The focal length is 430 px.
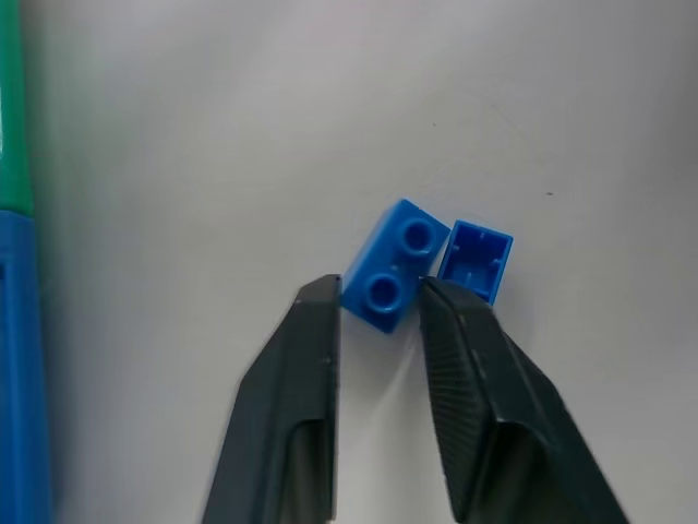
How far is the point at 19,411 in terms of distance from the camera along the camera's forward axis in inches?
3.88

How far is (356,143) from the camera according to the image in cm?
12.0

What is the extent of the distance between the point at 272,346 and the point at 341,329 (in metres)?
0.047

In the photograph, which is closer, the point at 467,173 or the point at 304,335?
the point at 304,335

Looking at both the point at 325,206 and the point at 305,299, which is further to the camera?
the point at 325,206

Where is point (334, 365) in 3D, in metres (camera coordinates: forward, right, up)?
(0.068, -0.002, -0.016)

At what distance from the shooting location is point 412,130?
0.120 meters

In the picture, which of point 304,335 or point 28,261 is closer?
point 304,335

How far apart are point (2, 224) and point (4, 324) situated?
0.024 m

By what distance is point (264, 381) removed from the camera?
0.214ft

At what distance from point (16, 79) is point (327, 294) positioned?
104mm

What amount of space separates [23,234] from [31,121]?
3.9 centimetres

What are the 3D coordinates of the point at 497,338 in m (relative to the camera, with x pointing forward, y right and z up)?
(0.070, 0.024, -0.012)

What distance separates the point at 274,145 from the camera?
0.399 feet

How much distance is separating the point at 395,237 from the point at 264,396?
53 millimetres

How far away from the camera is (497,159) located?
11.7 centimetres

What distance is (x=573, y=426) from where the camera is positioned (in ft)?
0.199

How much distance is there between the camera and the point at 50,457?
11.3 cm

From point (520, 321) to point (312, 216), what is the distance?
2.39 inches

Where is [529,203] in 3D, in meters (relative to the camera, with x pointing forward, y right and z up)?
(0.116, 0.049, 0.016)

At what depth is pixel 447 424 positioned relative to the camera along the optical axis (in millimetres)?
75
